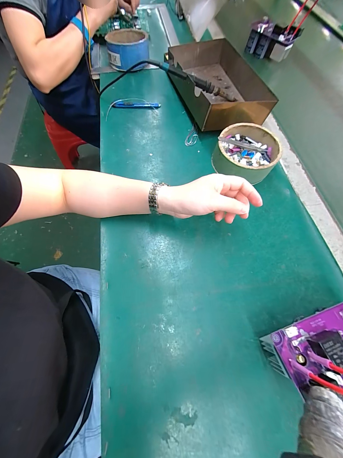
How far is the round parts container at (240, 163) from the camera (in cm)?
37.4
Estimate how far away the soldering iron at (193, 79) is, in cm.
42.6
